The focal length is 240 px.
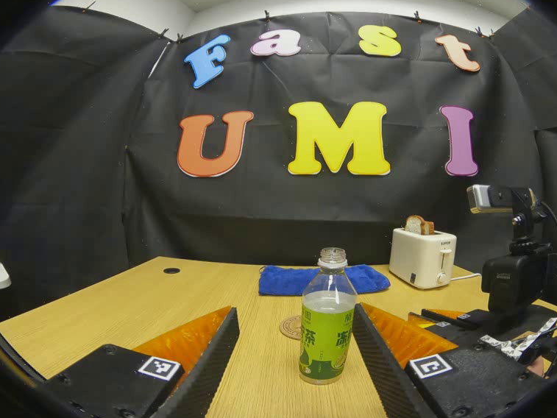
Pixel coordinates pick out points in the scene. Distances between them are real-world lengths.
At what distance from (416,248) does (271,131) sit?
596 mm

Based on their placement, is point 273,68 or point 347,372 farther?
point 273,68

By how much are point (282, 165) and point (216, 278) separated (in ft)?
1.42

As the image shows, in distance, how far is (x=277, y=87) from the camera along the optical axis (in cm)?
75.2

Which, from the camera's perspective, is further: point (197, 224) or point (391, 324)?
point (197, 224)

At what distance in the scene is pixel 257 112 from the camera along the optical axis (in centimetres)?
76.3

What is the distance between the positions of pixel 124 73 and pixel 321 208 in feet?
3.64

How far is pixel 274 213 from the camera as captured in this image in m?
0.73

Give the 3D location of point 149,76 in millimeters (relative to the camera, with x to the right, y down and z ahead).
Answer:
(-658, -752, 868)

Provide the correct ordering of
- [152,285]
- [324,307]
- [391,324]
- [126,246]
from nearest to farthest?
[391,324], [324,307], [152,285], [126,246]

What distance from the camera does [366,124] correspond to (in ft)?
2.27

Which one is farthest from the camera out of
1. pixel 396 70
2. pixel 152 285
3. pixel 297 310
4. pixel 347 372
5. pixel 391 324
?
pixel 396 70

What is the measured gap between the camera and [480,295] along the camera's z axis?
0.37m

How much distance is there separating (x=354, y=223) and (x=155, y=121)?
0.89 metres

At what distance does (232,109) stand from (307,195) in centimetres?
45.6

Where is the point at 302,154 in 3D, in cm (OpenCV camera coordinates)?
(7.3, -19.4, 72.2)

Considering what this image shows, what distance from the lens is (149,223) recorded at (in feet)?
2.64

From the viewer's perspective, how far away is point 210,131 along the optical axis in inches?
30.70

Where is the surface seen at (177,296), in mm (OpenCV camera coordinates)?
(-227, 219, 455)

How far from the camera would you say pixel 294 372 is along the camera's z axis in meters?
0.24

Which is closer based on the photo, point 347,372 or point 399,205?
point 347,372

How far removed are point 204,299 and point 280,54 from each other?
0.99 meters

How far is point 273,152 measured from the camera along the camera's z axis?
740 millimetres
